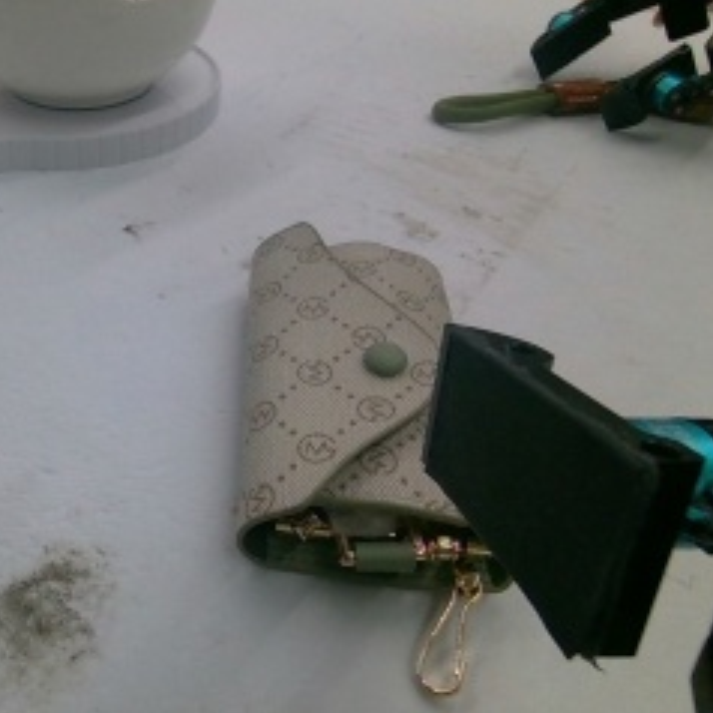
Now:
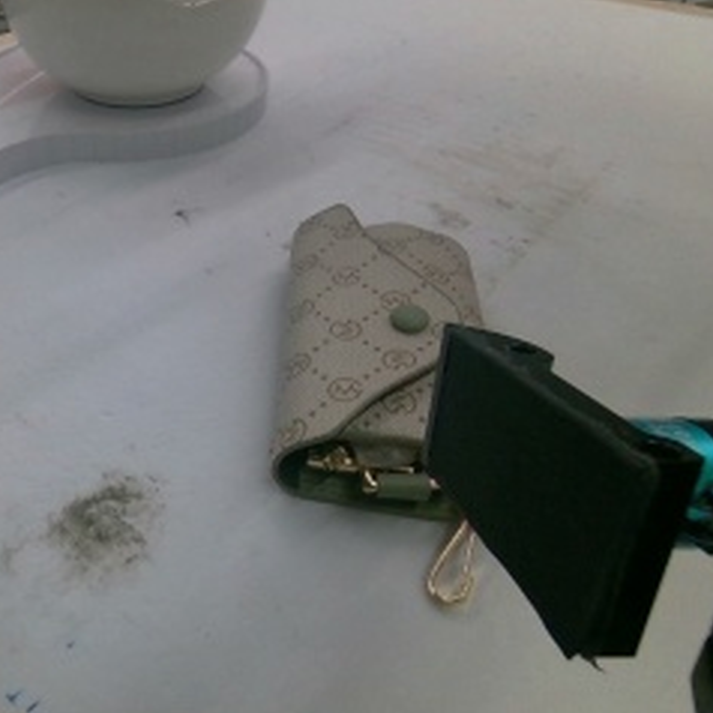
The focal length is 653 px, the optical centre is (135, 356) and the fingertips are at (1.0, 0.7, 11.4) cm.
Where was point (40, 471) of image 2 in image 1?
out of view
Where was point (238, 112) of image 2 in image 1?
[190, 114]
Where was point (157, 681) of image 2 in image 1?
out of view
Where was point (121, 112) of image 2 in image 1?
[64, 115]
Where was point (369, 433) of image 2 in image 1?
[346, 499]
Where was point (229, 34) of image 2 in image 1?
[178, 29]
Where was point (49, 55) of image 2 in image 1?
out of view
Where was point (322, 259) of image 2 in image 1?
[285, 286]
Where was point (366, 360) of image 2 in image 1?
[340, 411]
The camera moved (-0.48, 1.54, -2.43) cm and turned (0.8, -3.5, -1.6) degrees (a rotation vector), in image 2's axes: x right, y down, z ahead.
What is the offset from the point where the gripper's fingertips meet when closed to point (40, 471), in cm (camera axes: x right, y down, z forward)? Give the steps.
In image 1: out of view, so can't triangulate
Depth ≈ 18.5 cm
Right of the camera = (x − centre x) × depth ÷ focal length = (40 − 135) × 18.5 ÷ 653 = -2.7 cm
Down from the camera = (y − centre y) × depth ÷ focal length = (471 − 356) × 18.5 ÷ 653 = 3.3 cm
From the fingertips = (right, down, depth) − fingertips = (-2.7, 3.3, 18.5) − (1.0, 0.7, 11.4) = (-3.7, 2.6, 7.1) cm
Is that point where the fingertips would close? no
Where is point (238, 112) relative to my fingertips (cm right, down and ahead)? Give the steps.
In image 1: (190, 114)
Lens distortion: small
Corrected for the turn = (190, 114) rotated by (-0.8, 3.5, 1.6) degrees = (237, 125)
Shift in y = 125 − 112 = 13 px
Pixels from centre = 125 − 356 = -231 px
Depth = (focal length × move down − pixels from centre × move ahead) ÷ shift = (653 × 1.54 − (-231) × (-2.43)) ÷ 13 = (1005.62 − 561.33) ÷ 13 = 444.29 ÷ 13 = 34.2 cm
Right of the camera = (x − centre x) × depth ÷ focal length = (238 − 135) × 34.2 ÷ 653 = 5.4 cm
Down from the camera = (y − centre y) × depth ÷ focal length = (112 − 356) × 34.2 ÷ 653 = -12.8 cm
From the fingertips = (right, down, depth) − fingertips = (5.4, -12.8, 34.2) − (1.0, 0.7, 11.4) = (4.4, -13.5, 22.8) cm
Is that point where the fingertips would close? no
